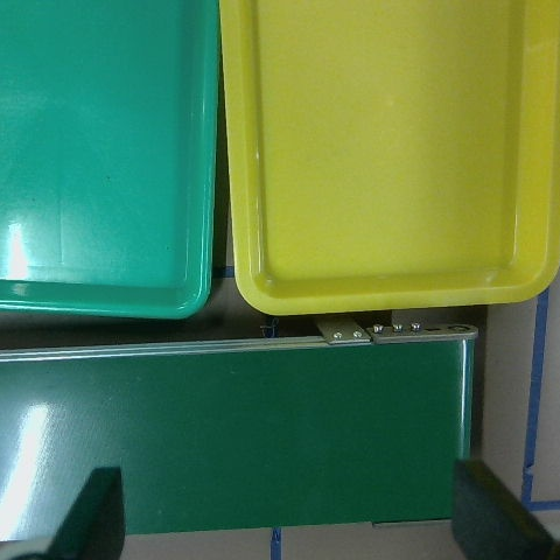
Q1. vertical gripper-frame offset to the green tray near (50,125) in cm?
A1. up by 15.0

Q2. By how much, and which way, is the green tray near (50,125) off to the side of the gripper in cm?
A2. left by 16.7

Q3. In the direction the gripper is pointing, how far off is the green tray near (50,125) in cm?
A3. 29.2

